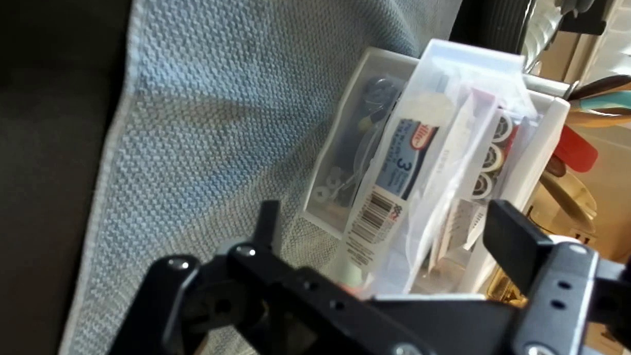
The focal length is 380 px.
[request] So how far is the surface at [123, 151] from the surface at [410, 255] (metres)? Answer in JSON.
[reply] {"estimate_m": 0.149}
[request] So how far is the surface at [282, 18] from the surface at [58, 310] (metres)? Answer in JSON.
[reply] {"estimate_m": 0.204}
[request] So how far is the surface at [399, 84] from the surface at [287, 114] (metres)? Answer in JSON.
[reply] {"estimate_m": 0.106}
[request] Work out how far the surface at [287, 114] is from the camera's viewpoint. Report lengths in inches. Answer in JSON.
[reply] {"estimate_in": 11.0}
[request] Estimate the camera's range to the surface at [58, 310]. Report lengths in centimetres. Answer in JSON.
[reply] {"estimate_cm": 19.1}
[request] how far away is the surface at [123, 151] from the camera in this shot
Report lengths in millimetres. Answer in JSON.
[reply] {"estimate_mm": 185}
